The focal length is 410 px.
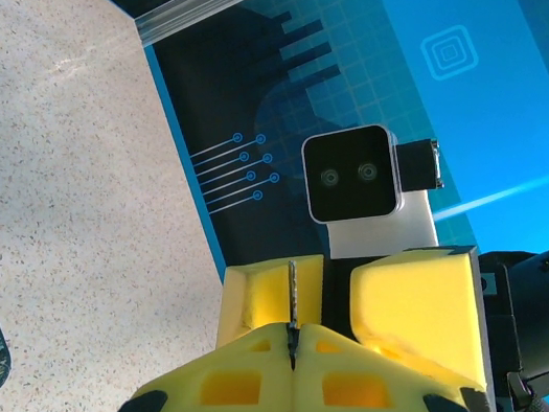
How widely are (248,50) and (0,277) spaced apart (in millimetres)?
585

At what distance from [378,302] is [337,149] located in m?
0.10

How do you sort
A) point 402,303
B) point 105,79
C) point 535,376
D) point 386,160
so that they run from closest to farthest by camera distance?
point 402,303, point 386,160, point 535,376, point 105,79

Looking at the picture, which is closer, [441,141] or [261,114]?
[441,141]

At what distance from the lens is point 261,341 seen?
8.2 cm

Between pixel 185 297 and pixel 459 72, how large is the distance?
55.3cm

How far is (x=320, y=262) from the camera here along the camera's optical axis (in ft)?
0.52

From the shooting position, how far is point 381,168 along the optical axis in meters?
0.18

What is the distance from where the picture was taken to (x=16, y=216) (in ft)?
1.10

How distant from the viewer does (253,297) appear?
0.11m

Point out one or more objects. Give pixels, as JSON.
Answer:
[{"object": "key", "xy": [293, 292]}]

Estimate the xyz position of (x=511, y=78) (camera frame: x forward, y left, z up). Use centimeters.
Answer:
(63.0, -38.0, 20.4)

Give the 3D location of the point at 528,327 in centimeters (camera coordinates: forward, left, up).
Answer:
(19.9, -12.8, -6.1)

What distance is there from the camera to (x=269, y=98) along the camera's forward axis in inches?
29.23

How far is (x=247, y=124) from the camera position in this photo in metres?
0.75

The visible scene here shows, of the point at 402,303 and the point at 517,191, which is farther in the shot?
the point at 517,191

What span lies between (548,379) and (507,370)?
0.10 metres

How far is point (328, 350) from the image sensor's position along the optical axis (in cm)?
7.9
